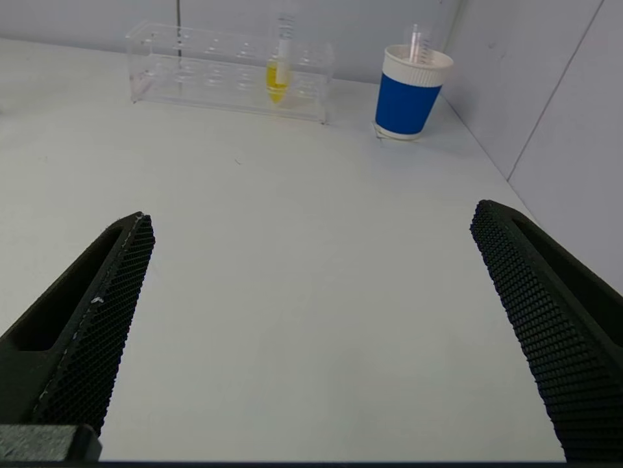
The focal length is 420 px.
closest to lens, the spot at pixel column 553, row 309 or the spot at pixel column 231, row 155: The spot at pixel column 553, row 309
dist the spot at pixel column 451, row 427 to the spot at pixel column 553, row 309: 6.7 inches
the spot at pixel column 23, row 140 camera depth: 15.3 inches
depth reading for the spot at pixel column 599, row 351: 3.0 inches
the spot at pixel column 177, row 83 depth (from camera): 20.3 inches
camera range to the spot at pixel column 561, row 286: 3.6 inches
